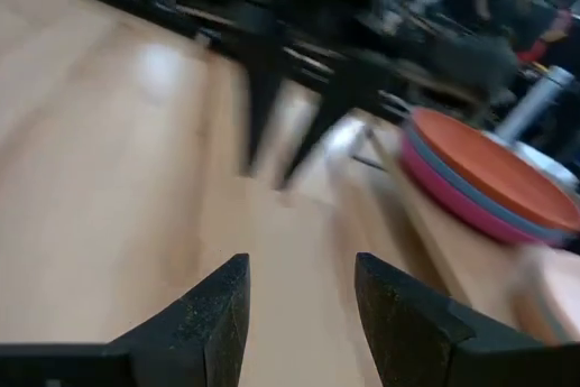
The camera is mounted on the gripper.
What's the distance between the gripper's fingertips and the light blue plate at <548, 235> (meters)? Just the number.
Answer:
0.314
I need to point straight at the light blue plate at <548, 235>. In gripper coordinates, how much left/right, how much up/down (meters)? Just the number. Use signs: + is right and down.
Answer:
0.232, 0.082
